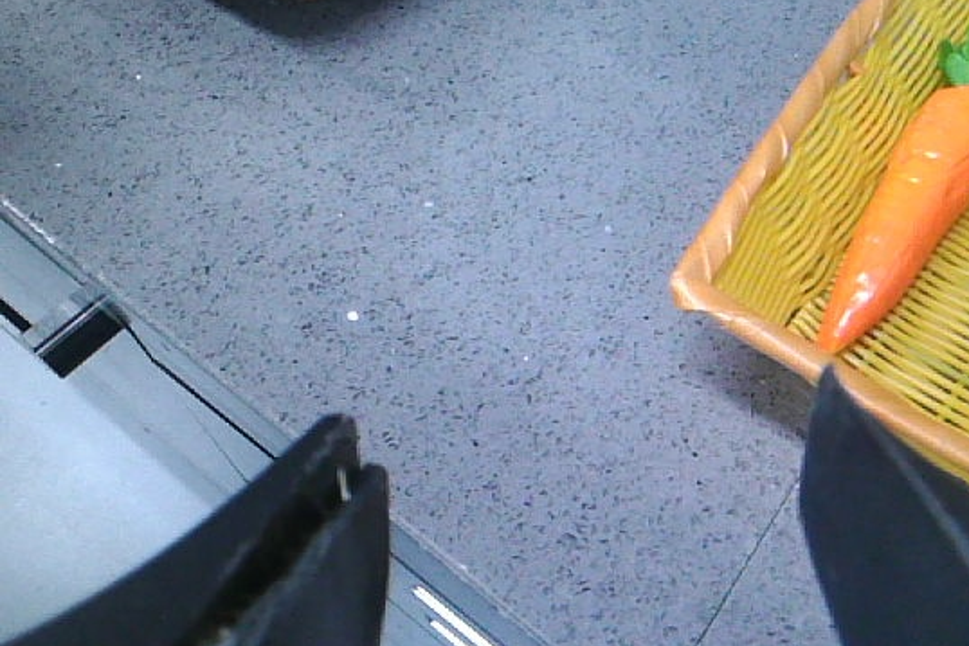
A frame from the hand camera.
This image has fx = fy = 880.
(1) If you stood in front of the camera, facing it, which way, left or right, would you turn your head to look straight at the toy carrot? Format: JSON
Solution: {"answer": "left"}
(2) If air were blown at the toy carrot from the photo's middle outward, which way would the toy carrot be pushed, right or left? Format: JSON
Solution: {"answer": "right"}
